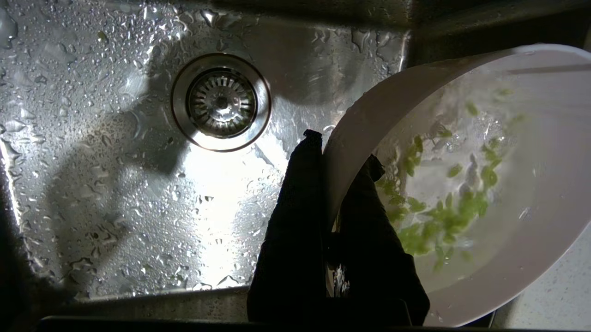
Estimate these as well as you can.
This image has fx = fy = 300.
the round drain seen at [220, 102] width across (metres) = 0.122
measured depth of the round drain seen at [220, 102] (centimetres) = 38.1
